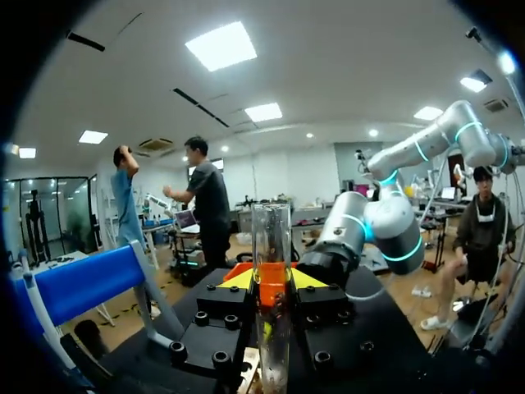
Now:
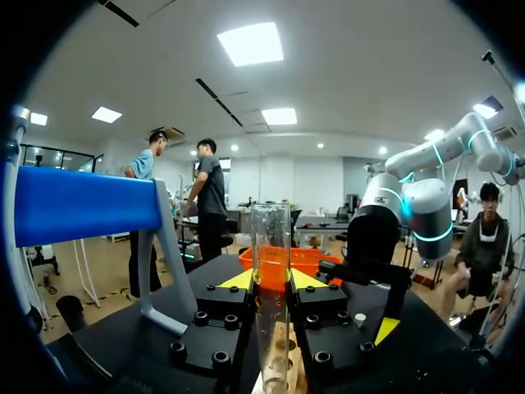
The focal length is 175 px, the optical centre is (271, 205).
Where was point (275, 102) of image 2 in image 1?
[256, 99]
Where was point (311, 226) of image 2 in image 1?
[305, 222]
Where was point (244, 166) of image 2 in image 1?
[237, 164]
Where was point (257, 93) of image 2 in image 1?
[237, 93]
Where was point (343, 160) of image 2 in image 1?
[335, 146]
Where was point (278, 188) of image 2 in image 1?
[273, 182]
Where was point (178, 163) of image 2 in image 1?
[171, 171]
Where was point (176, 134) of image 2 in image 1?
[165, 143]
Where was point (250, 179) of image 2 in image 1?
[244, 177]
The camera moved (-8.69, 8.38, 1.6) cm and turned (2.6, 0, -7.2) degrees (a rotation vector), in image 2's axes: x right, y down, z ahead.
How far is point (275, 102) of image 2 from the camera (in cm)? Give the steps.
Same point in image 1: (256, 99)
Lens distortion: too large to triangulate
Depth ≈ 252.1 cm
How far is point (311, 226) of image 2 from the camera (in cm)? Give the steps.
Same point in image 1: (305, 222)
Lens distortion: small
Without the rotation = (305, 222) rotated by (-2.6, 0, 7.2) degrees = (302, 234)
Shift in x = 302 - 311 = -9 px, too small to triangulate
Depth ≈ 179.1 cm
